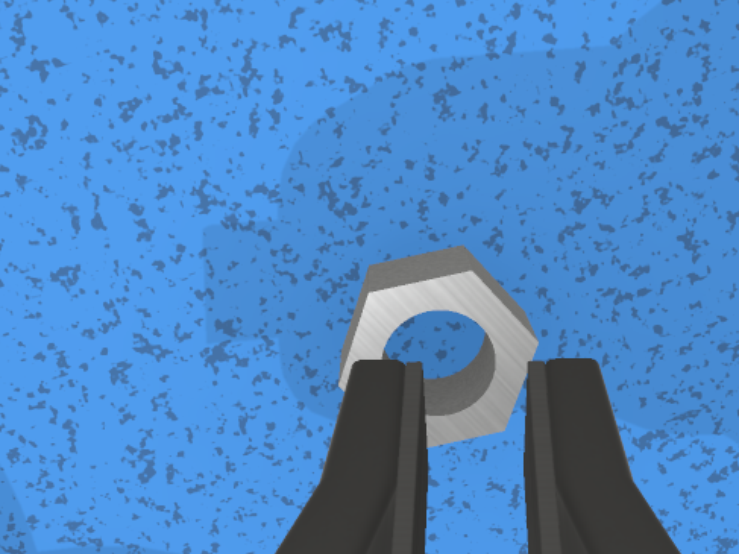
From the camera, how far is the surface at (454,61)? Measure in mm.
About 134 mm.
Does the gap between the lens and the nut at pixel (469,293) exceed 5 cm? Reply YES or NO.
YES.
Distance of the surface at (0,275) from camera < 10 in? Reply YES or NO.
YES.
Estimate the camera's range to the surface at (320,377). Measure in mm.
About 149 mm.
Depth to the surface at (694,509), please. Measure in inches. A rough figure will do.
About 6 in.
